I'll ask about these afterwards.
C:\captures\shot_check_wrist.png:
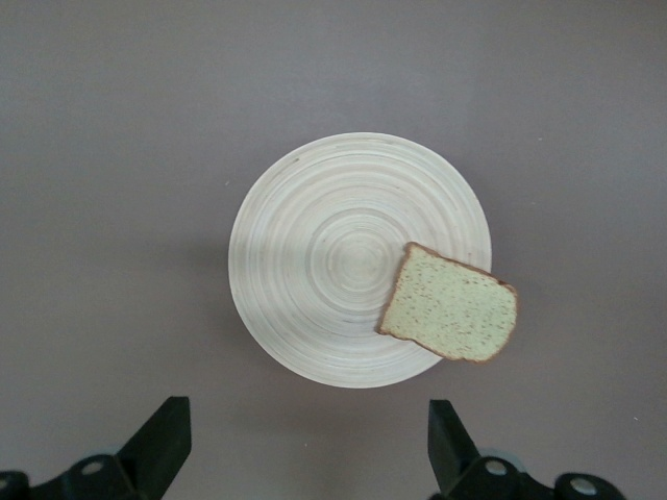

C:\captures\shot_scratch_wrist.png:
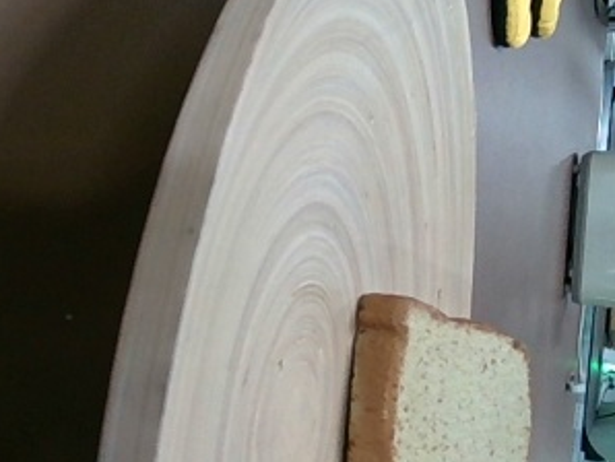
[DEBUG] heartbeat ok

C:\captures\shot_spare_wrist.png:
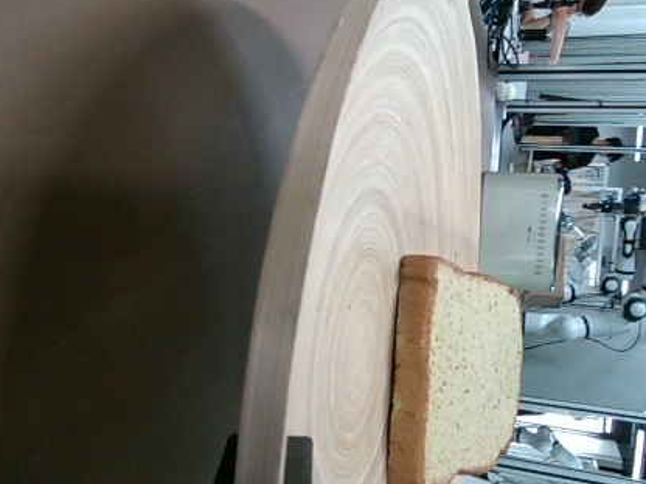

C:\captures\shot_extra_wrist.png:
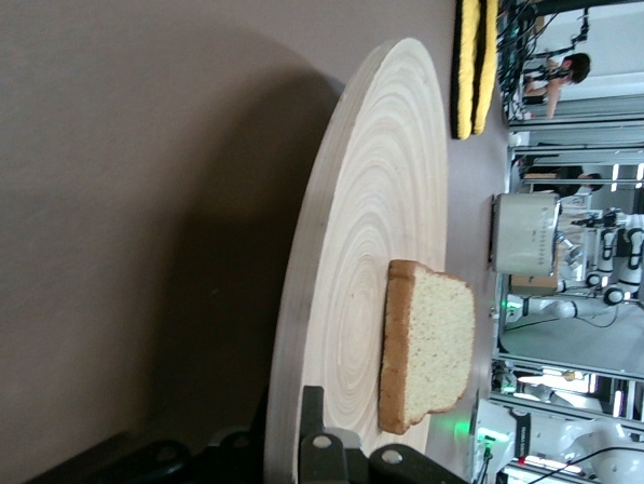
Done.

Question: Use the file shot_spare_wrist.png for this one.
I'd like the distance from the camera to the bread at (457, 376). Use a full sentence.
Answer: The z-distance from the camera to the bread at (457, 376) is 301 millimetres.

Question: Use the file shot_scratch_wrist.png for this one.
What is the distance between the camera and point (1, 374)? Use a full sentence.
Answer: The distance from the camera to point (1, 374) is 147 millimetres.

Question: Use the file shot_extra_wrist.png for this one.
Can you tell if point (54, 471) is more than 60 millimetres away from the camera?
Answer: yes

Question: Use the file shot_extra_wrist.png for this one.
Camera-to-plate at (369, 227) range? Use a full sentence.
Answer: The distance from the camera to the plate at (369, 227) is 234 millimetres.

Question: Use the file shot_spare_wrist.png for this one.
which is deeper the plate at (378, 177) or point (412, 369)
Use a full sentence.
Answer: Between the plate at (378, 177) and point (412, 369), the one lying at greater depth is point (412, 369).

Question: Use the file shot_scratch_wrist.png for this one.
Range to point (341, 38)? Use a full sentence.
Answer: Point (341, 38) lies at roughly 220 millimetres from the camera.

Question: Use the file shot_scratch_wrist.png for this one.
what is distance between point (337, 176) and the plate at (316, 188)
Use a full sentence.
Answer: The estimated distance from the plate at (316, 188) to point (337, 176) is 14 millimetres.

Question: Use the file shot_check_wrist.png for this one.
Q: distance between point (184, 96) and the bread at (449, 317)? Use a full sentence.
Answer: The straight-line distance between point (184, 96) and the bread at (449, 317) is 394 millimetres.

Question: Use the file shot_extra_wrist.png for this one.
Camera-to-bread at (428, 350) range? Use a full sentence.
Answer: The bread at (428, 350) appears at a camera distance of 298 millimetres.

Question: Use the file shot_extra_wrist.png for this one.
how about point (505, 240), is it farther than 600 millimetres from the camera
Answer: yes

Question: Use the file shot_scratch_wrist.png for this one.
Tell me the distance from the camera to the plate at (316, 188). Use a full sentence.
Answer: Measured from the camera, the plate at (316, 188) is 235 millimetres away.

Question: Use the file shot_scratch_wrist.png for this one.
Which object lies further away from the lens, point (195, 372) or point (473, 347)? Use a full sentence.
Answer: Of the two, point (195, 372) and point (473, 347), the farther is point (473, 347).

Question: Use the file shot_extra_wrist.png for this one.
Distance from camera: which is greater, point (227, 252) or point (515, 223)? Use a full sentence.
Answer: Between point (227, 252) and point (515, 223), the object deeper in the scene is point (515, 223).

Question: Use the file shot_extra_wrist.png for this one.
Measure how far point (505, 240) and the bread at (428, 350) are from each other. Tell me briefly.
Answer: Straight-line distance, point (505, 240) to the bread at (428, 350): 1071 millimetres.

